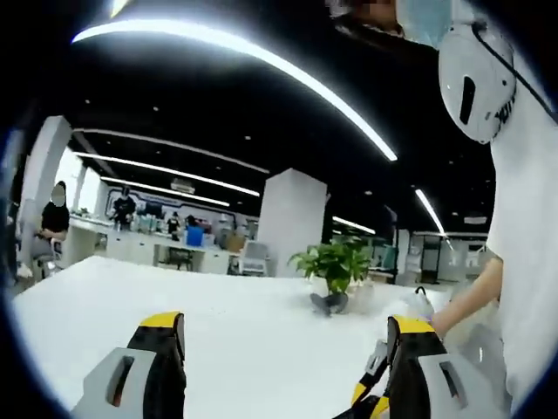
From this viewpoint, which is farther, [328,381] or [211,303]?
[211,303]

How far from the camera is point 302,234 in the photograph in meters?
3.05

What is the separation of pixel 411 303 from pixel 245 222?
180.83 inches

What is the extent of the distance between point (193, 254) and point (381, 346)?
113.49 inches

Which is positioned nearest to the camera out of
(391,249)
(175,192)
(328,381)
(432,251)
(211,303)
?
(328,381)

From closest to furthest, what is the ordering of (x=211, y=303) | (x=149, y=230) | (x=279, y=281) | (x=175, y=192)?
1. (x=211, y=303)
2. (x=279, y=281)
3. (x=149, y=230)
4. (x=175, y=192)

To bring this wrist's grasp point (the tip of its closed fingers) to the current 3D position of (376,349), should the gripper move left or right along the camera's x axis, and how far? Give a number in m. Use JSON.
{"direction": "right", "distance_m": 0.144}

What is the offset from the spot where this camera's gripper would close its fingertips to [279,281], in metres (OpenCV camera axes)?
(-0.060, 0.327, 1.073)

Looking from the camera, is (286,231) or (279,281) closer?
(279,281)

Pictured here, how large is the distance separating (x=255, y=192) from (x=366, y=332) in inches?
166.29

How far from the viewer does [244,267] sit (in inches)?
99.04

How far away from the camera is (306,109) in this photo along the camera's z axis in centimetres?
176.2

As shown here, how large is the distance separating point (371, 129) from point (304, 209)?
1739mm

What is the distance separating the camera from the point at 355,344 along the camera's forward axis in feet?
1.38

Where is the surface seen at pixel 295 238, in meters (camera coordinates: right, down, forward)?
(0.102, 0.221, 2.968)

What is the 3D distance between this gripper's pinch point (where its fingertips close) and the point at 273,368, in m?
0.30

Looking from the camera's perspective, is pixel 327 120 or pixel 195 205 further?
pixel 195 205

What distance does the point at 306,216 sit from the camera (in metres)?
3.12

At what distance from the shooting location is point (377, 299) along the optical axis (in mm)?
920

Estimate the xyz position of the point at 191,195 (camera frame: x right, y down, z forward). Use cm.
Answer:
(-255.7, -76.2, 432.9)

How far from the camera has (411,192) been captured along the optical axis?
3206 millimetres

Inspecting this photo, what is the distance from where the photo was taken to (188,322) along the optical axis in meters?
0.41

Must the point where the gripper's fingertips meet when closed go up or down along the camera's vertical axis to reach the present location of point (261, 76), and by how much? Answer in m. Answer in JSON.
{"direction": "up", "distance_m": 1.450}

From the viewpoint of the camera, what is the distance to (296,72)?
1.09m

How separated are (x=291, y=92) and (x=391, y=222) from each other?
178.6cm

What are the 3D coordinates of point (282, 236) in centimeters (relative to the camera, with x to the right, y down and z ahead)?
(-10.7, 19.2, 294.8)

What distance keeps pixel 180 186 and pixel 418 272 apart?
7612mm
